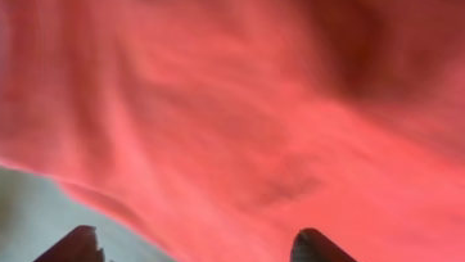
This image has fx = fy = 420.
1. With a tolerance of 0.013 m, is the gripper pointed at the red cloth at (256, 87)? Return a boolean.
false
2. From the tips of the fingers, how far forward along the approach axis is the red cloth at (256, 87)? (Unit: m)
about 0.057 m
